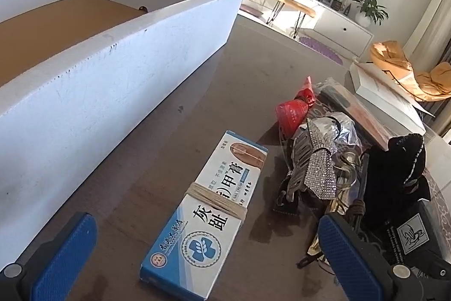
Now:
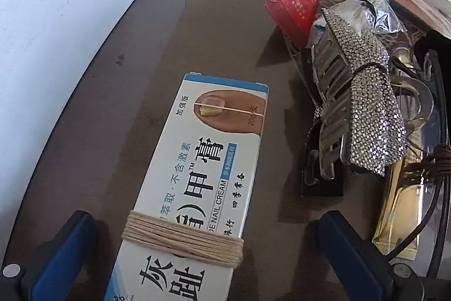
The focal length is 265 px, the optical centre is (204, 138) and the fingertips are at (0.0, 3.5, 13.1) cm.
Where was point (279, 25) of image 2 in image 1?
[279, 121]
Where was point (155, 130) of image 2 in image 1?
[200, 154]
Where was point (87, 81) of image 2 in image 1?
[157, 113]
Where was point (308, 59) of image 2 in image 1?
[291, 145]
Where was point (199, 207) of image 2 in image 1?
[228, 190]
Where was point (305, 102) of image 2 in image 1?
[282, 169]
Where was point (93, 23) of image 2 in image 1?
[173, 78]
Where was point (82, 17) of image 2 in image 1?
[171, 74]
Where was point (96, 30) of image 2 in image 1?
[171, 84]
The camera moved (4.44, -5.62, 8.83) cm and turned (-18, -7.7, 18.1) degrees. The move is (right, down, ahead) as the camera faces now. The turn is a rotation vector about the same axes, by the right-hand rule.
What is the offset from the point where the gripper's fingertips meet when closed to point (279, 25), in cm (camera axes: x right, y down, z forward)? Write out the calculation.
Match in image 1: (279, 121)
Lens distortion: too large to triangulate
Estimated depth ~ 15.2 cm
Right of the camera ~ 4.7 cm
Down from the camera ~ -7.2 cm
Offset = (right, down, depth) - fingertips = (4.7, -7.2, 15.2) - (0.0, 3.5, 13.1) = (4.7, -10.7, 2.1) cm
Between the fingers? no
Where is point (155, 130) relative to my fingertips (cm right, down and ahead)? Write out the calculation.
Match in image 1: (200, 154)
Lens distortion: small
Without the rotation = (200, 154) rotated by (18, 7.7, -18.1) degrees = (228, 65)
Disparity in x = 228 - 155 = 73 px
Pixels from centre = 228 - 204 = 24 px
Depth = (focal length * move right - pixels from centre * move ahead) / disparity = (265 * 4.44 - 24 * 8.83) / 73 = (1176.6 - 211.92) / 73 = 964.68 / 73 = 13.2 cm
Right of the camera = (x - centre x) * depth / focal length = (155 - 204) * 13.2 / 265 = -2.4 cm
Down from the camera = (y - centre y) * depth / focal length = (130 - 138) * 13.2 / 265 = -0.4 cm
Offset = (right, down, depth) - fingertips = (-2.4, -0.4, 13.2) - (0.0, 3.5, 13.1) = (-2.4, -3.9, 0.1) cm
Between the fingers? no
